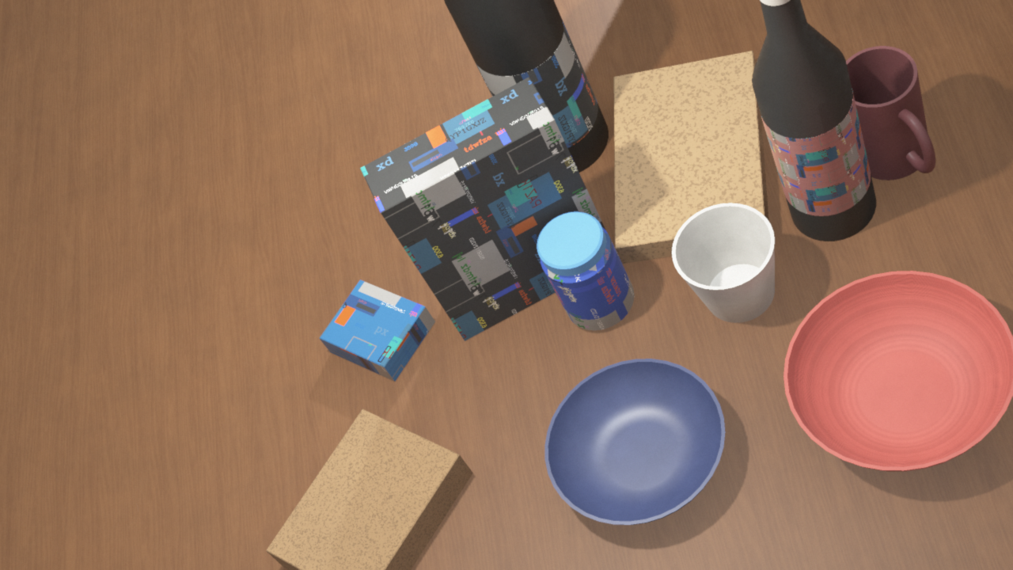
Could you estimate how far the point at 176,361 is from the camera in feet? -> 5.1 ft.
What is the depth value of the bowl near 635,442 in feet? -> 4.4 ft.
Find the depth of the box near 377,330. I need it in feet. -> 4.8 ft.
